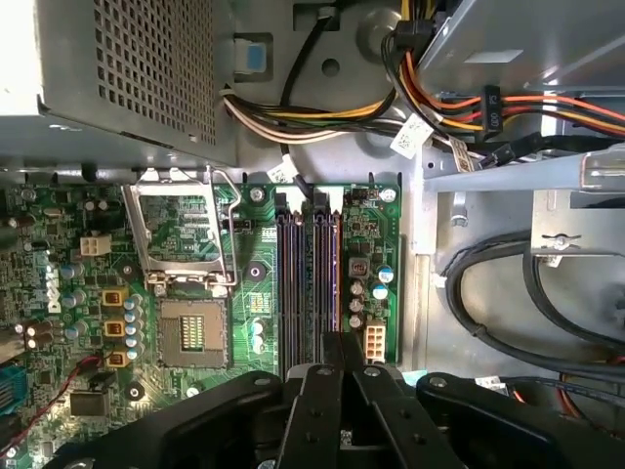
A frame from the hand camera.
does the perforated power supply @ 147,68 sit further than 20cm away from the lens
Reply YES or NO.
NO
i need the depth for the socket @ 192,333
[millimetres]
224mm
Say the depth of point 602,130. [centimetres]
18.7cm
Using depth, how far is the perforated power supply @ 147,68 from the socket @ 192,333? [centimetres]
15.3cm
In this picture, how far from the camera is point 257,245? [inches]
8.5in
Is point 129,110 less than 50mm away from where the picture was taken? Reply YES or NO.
NO
